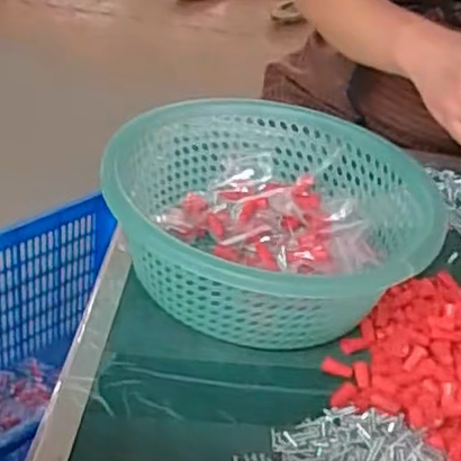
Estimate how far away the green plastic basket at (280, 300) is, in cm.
62.3
